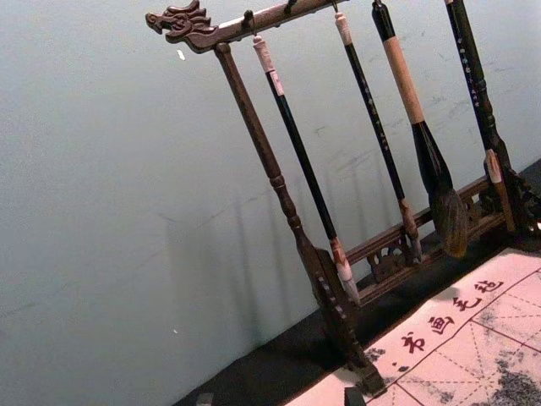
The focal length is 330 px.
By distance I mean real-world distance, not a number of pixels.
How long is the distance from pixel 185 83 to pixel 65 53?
0.11 metres

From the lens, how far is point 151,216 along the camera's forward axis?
0.36 m

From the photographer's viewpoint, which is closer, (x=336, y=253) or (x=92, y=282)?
(x=336, y=253)

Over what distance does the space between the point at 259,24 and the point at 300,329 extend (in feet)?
0.89

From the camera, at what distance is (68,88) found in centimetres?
31.9

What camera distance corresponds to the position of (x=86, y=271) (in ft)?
1.13

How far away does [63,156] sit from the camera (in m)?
0.32

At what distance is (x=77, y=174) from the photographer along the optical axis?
1.083ft

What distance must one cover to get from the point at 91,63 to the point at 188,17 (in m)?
0.15

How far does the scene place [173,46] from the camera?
0.34 metres

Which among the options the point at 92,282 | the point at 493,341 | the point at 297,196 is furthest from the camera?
the point at 297,196

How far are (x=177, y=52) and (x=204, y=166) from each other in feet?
0.40

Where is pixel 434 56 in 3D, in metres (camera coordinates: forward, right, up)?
(0.447, 0.220, 0.192)

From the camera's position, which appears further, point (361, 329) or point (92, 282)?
point (92, 282)

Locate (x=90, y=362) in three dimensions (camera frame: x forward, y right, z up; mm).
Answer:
(353, -194, -176)

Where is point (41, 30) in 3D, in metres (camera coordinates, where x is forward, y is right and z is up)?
(0.308, -0.215, 0.156)

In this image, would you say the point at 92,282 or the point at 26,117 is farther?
the point at 92,282

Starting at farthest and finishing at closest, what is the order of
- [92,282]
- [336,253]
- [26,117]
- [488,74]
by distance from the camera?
[488,74] → [92,282] → [26,117] → [336,253]

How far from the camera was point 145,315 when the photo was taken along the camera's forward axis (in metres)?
0.37

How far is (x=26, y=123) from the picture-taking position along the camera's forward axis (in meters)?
0.31

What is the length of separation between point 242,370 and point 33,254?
0.23 m

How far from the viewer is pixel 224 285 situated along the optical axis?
39.0 cm

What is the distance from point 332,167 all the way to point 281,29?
17.2 centimetres
